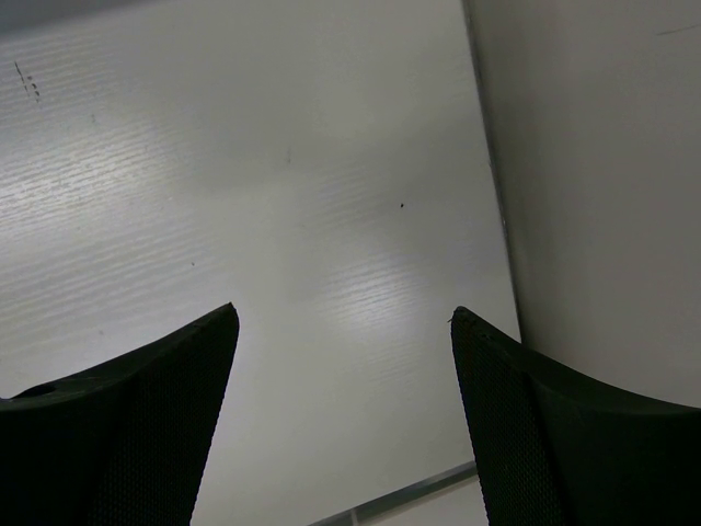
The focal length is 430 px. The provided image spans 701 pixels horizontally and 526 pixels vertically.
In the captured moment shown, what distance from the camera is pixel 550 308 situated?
293mm

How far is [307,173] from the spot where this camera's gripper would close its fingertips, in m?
0.124

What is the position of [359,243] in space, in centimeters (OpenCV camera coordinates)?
(0.0, -1.0, 26.8)

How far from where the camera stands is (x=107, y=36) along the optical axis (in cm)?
21.2

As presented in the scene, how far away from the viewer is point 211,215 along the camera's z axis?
0.246 meters

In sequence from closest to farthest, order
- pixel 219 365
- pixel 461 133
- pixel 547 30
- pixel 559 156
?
pixel 219 365
pixel 547 30
pixel 559 156
pixel 461 133

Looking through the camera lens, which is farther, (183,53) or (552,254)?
(552,254)

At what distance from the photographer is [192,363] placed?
0.362ft

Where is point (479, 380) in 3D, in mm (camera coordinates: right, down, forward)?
(32, 32, 114)

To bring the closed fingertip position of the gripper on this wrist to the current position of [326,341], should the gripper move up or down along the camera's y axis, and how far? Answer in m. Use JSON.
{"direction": "down", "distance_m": 0.034}

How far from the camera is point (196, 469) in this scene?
0.113 meters

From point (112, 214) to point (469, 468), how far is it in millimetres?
311

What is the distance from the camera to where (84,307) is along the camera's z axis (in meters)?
0.246

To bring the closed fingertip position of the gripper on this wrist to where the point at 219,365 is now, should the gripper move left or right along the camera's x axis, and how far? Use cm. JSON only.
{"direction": "left", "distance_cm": 3.7}

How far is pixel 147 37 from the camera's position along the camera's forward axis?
0.215m

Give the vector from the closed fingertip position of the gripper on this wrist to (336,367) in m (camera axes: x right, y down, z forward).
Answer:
(-0.010, 0.053, 0.140)

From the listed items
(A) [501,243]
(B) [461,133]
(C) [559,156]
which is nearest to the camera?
(C) [559,156]

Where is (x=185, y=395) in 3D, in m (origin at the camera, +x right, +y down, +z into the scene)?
(-0.043, 0.033, 0.106)

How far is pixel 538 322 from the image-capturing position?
0.303 m

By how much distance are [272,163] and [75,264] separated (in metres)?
0.124

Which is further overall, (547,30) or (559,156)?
(559,156)

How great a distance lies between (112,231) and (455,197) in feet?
0.664

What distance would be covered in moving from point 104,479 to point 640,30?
0.715 ft

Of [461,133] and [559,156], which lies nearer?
[559,156]

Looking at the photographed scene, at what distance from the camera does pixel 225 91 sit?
9.01 inches

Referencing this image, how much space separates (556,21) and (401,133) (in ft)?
0.311

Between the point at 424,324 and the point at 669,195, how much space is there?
0.528 ft
